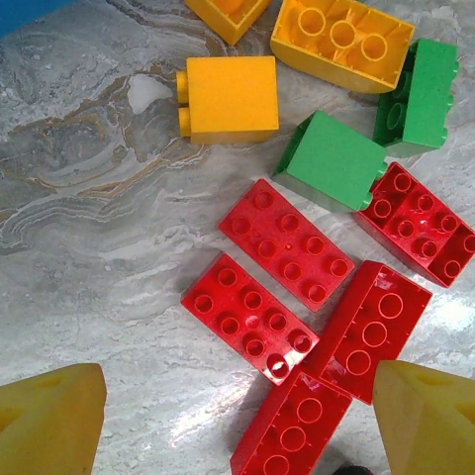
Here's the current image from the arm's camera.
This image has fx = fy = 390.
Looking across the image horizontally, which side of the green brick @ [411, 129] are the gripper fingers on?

left

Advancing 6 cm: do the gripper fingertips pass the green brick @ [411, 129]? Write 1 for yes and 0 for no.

0

